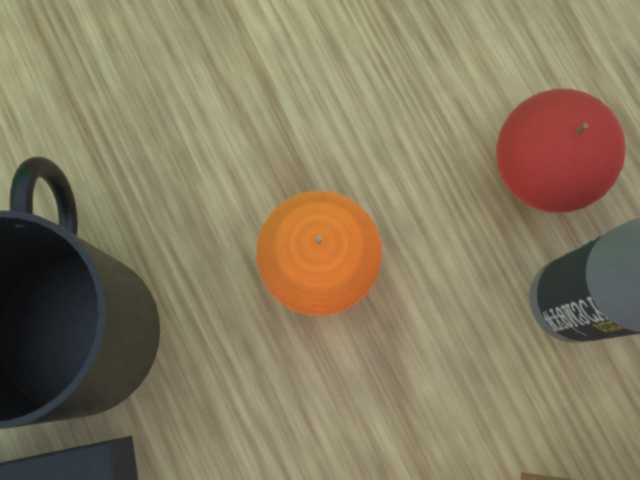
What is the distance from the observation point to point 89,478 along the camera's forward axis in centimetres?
35.2

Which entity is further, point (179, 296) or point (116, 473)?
point (179, 296)

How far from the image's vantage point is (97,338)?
305mm

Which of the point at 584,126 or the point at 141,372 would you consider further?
the point at 141,372

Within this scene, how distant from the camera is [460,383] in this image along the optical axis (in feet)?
1.329

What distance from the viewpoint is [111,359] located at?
327 mm

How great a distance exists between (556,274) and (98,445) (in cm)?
24.0

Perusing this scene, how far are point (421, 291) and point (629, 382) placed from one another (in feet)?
0.405

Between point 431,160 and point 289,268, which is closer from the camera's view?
point 289,268

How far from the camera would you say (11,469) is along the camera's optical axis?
35.3 centimetres

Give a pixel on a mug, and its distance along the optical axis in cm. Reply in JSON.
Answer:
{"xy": [65, 312], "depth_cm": 40.9}

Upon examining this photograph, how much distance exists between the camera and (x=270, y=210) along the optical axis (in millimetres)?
424

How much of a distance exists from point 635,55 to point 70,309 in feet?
1.184

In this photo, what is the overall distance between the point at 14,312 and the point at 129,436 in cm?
9.5

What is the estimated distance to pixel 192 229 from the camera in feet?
1.383

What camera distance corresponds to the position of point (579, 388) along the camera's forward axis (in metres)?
0.404

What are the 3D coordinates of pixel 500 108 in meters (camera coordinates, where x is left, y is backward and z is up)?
(-0.106, -0.435, 0.078)

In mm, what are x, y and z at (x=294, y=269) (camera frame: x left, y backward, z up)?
(12, -359, -14)
